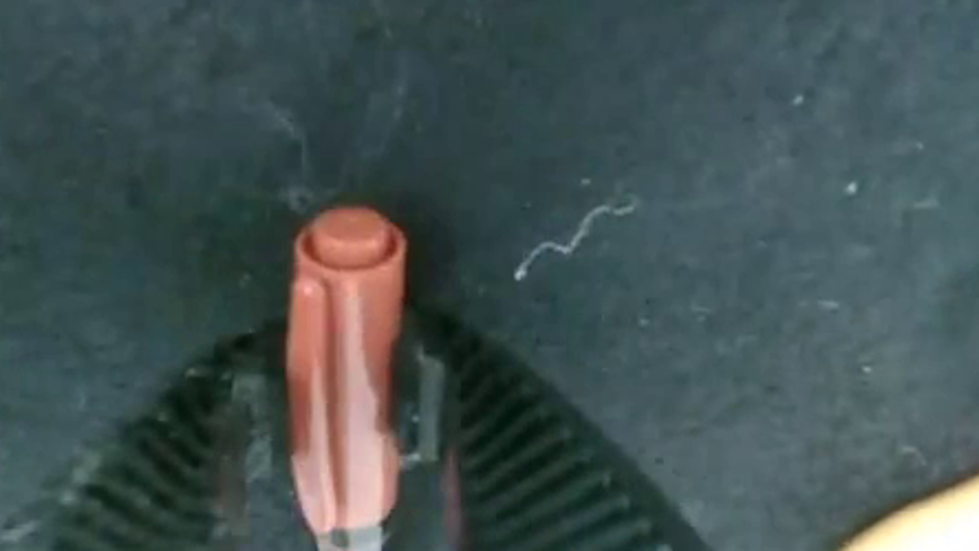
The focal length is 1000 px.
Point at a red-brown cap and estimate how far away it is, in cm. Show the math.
Position in the image: (349, 254)
Edge pixels: (286, 370), (390, 372)
Size in pixels = sqrt((390 - 286)**2 + (372 - 370)**2) = 104 px
Real size ~ 1.2 cm
Distance = focal length * real size / size in pixels = 1000 * 1.2 / 104 = 11.5 cm
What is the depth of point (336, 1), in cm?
10.2
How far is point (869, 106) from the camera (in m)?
0.106
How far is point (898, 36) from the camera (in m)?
0.102
